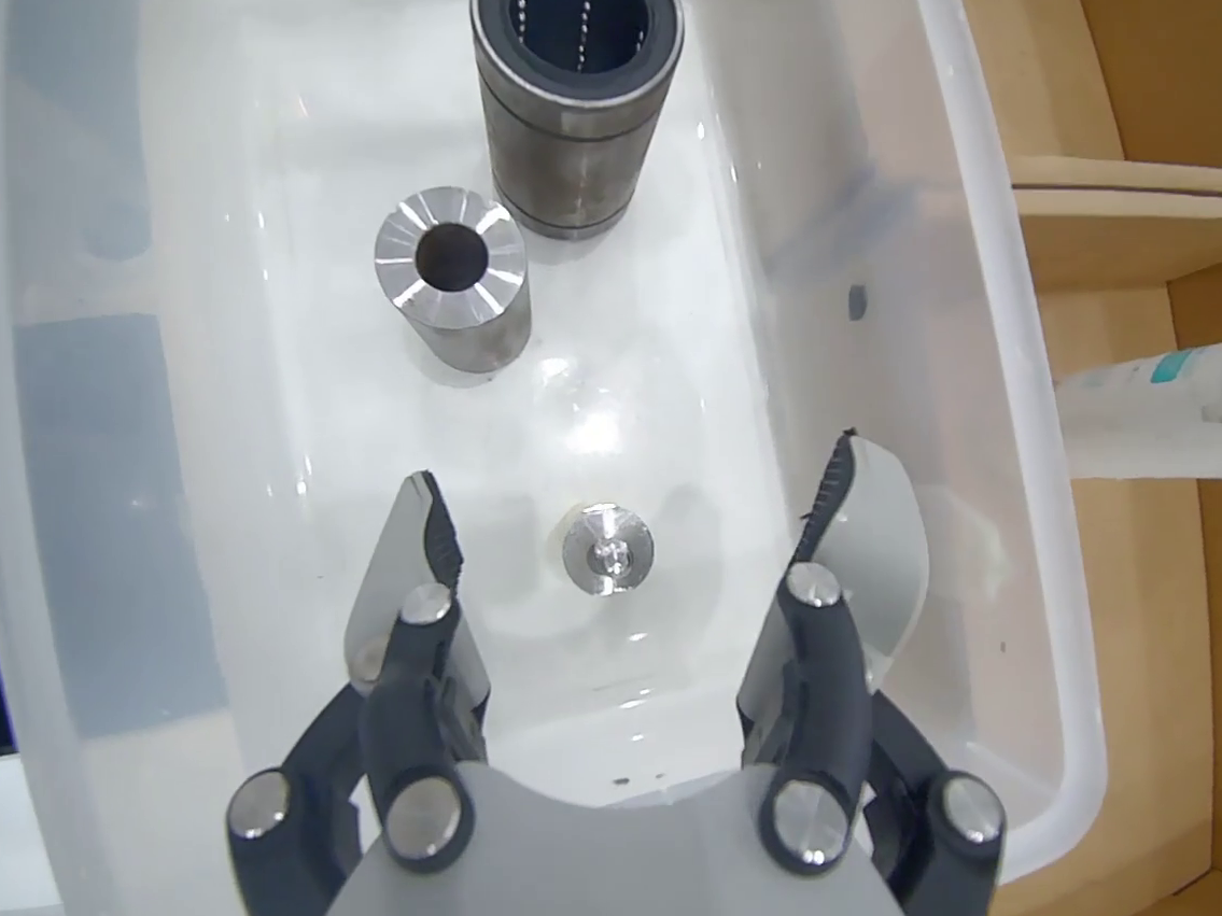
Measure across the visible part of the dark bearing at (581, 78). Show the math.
Actual size ≈ 4.8 cm
Edge pixels: (481, 89), (675, 68)
Size in the image = √((675 − 481)² + (89 − 68)²) = 195 px
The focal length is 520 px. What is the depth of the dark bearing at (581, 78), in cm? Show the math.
Depth = focal length × actual size / size in the image = 520 × 4.8 / 195 = 12.8 cm
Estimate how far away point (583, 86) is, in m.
0.12
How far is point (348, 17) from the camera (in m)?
0.17
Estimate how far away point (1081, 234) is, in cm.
15.8
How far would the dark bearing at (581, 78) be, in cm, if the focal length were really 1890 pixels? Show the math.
Depth = focal length × actual size / size in the image = 1890 × 4.8 / 195 = 46.5 cm
